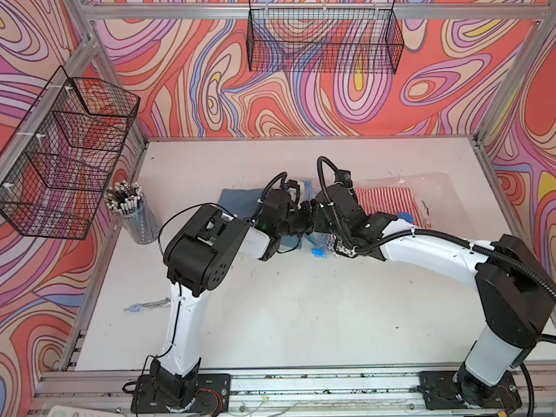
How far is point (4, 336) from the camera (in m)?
0.677
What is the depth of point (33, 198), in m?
0.721
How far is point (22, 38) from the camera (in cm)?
72.8
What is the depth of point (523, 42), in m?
0.997
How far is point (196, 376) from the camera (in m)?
0.669
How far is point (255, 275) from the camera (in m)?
0.916
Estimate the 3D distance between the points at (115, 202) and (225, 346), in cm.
44.2
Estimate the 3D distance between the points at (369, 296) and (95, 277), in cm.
73.0
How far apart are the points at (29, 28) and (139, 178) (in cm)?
50.5
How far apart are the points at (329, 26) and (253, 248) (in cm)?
63.1
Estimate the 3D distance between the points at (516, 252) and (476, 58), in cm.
74.7
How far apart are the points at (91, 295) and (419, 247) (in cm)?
84.1
